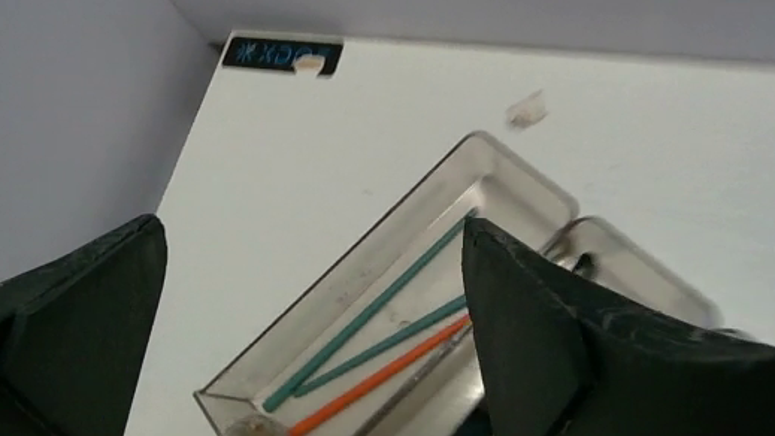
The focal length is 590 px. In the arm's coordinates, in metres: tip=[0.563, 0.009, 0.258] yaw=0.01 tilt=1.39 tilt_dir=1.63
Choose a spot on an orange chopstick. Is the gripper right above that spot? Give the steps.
Orange chopstick: at (408, 359)
Going straight down, the gripper lands at: (431, 365)
Error right in the image ≈ -0.018 m
Error up in the image ≈ 0.009 m
Image right, in the arm's axes = (cos(yaw), sin(yaw)) = (cos(0.01), sin(0.01)) = (1.000, 0.010)
Image up, in the arm's axes = (-sin(yaw), cos(yaw)) = (-0.010, 1.000)
Move = error right · image right + error up · image up = -0.018 · (1.000, 0.010) + 0.009 · (-0.010, 1.000) = (-0.018, 0.009) m
Target = tip + move = (0.563, 0.009) + (-0.018, 0.009) = (0.545, 0.018) m
Distance to move = √((-0.018)² + 0.009²) = 0.02012 m
Lined up (within 0.02 m)? 0.02012 ≥ 0.02, so no
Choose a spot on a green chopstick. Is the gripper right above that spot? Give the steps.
Green chopstick: at (351, 329)
Going straight down, the gripper lands at: (431, 365)
Error right in the image ≈ -0.054 m
Error up in the image ≈ 0.030 m
Image right, in the arm's axes = (cos(yaw), sin(yaw)) = (cos(0.01), sin(0.01)) = (1.000, 0.010)
Image up, in the arm's axes = (-sin(yaw), cos(yaw)) = (-0.010, 1.000)
Move = error right · image right + error up · image up = -0.054 · (1.000, 0.010) + 0.030 · (-0.010, 1.000) = (-0.054, 0.029) m
Target = tip + move = (0.563, 0.009) + (-0.054, 0.029) = (0.509, 0.038) m
Distance to move = √((-0.054)² + 0.029²) = 0.061 m
Lined up (within 0.02 m)? 0.061 ≥ 0.02, so no
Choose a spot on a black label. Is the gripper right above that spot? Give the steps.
Black label: at (275, 54)
Going straight down, the gripper lands at: (431, 365)
Error right in the image ≈ -0.116 m
Error up in the image ≈ 0.264 m
Image right, in the arm's axes = (cos(yaw), sin(yaw)) = (cos(0.01), sin(0.01)) = (1.000, 0.010)
Image up, in the arm's axes = (-sin(yaw), cos(yaw)) = (-0.010, 1.000)
Move = error right · image right + error up · image up = -0.116 · (1.000, 0.010) + 0.264 · (-0.010, 1.000) = (-0.119, 0.263) m
Target = tip + move = (0.563, 0.009) + (-0.119, 0.263) = (0.444, 0.272) m
Distance to move = √((-0.119)² + 0.263²) = 0.289 m
Lined up (within 0.02 m)? 0.289 ≥ 0.02, so no
